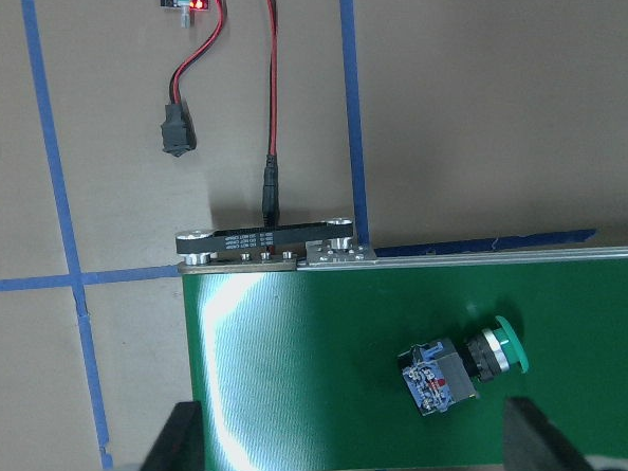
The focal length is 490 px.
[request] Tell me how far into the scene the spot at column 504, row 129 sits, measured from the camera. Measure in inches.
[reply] 15.1
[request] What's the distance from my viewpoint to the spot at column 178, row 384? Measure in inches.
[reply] 16.6
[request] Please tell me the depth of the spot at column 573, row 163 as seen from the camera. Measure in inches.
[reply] 15.2
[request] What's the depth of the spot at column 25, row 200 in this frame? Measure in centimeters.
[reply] 39.4
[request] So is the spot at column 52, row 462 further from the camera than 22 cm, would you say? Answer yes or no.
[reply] Yes
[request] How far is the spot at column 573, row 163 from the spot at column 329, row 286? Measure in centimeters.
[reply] 22.1
